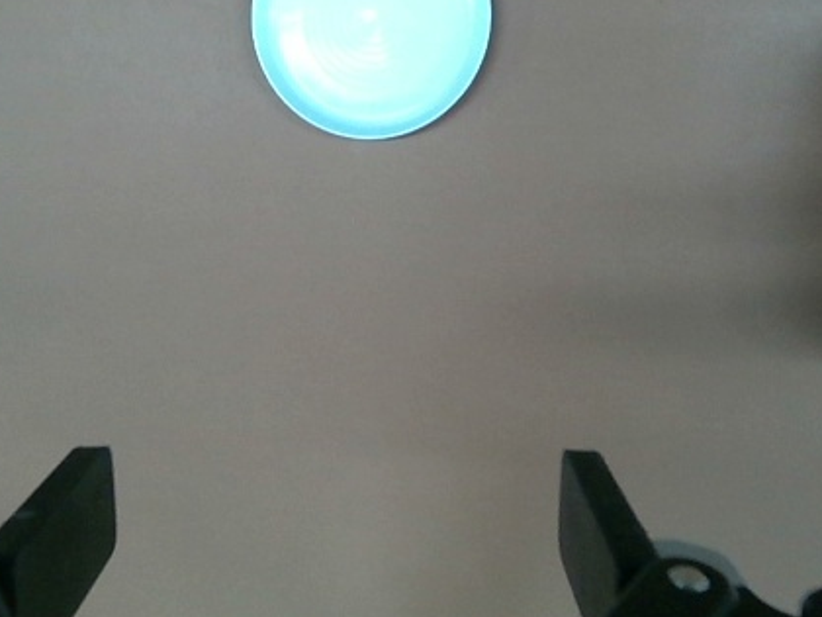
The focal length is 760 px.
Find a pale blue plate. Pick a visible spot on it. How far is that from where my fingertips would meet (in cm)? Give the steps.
Where the fingertips would meet: at (336, 493), depth ≈ 16.4 cm
Pale blue plate: at (370, 0), depth ≈ 58.9 cm
Ahead = object depth - fingertip depth = 58.9 - 16.4 = 42.5 cm
Right of the fingertips ≈ 0.0 cm
Down from the fingertips ≈ -22.1 cm
Distance = √(ahead² + right² + down²) = √(42.5² + 0.0² + (-22.1)²) = 47.9 cm
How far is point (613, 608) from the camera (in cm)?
10.6
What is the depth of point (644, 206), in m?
0.59
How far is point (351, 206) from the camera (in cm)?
61.9
